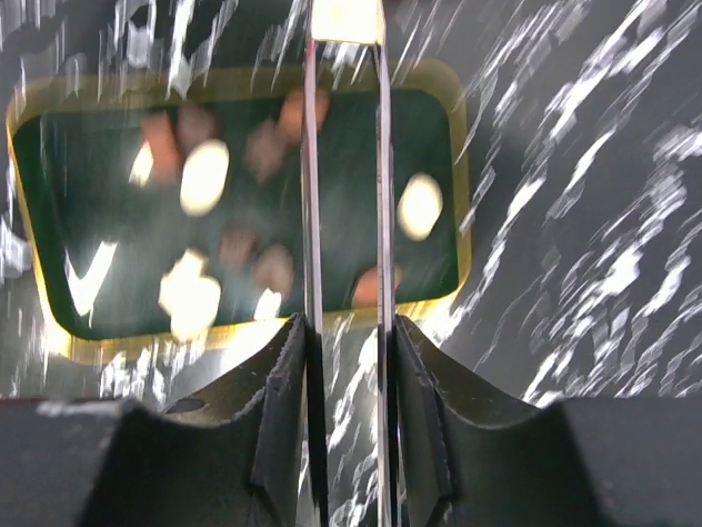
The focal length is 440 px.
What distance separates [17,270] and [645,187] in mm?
525

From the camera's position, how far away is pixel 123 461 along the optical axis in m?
0.035

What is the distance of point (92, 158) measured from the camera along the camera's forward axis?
1.028 feet

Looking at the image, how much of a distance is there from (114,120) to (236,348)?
19.2 cm

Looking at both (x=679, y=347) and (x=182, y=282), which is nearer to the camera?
(x=182, y=282)

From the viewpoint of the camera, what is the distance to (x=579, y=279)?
393 mm

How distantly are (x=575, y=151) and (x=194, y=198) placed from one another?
319 millimetres

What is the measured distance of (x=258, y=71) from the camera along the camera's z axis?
1.061 feet

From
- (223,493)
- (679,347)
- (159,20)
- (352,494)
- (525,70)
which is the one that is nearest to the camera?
(223,493)

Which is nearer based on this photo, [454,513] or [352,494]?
[454,513]

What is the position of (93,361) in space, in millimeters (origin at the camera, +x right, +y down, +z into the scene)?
(-202, 77, 340)

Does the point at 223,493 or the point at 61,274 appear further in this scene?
the point at 61,274

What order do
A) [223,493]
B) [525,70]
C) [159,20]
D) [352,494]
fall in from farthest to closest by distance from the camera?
[352,494], [525,70], [159,20], [223,493]

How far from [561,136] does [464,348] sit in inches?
7.93

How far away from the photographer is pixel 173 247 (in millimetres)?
331

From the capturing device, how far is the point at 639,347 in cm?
41.5

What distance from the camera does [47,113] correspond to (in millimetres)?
306

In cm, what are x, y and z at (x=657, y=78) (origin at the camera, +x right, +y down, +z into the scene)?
(26.6, -16.1, 37.3)

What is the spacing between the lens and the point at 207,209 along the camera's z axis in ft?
1.082

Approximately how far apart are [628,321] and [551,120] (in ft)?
0.673

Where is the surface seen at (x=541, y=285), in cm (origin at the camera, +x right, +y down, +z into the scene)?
(17.2, 2.0, 38.9)

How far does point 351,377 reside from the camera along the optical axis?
37.5cm

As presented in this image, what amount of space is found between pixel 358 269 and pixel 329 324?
0.052m
